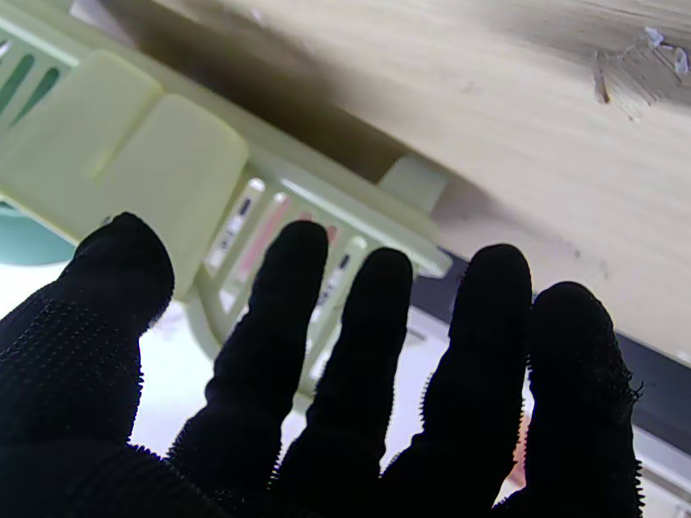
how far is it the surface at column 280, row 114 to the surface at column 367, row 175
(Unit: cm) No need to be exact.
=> Roughly 10cm
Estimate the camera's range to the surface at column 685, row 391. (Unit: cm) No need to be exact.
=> Roughly 55cm
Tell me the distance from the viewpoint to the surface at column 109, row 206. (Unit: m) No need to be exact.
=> Roughly 0.23m
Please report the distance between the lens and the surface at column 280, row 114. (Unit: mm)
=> Roughly 392mm
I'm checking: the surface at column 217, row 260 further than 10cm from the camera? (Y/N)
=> Y
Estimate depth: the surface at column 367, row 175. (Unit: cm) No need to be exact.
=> Roughly 44cm
